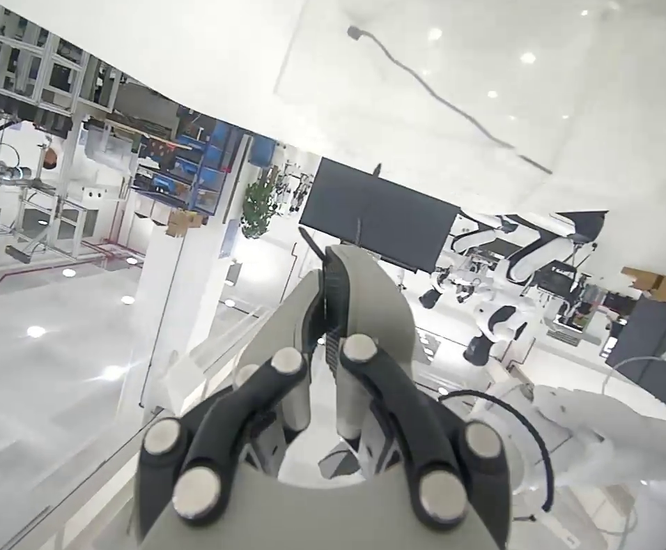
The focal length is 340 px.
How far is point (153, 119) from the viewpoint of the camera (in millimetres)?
3630

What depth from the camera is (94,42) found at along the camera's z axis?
31.4cm

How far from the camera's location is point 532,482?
12.91 inches

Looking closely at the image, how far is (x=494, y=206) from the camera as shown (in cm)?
47.0

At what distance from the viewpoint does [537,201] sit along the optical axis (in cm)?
33.3
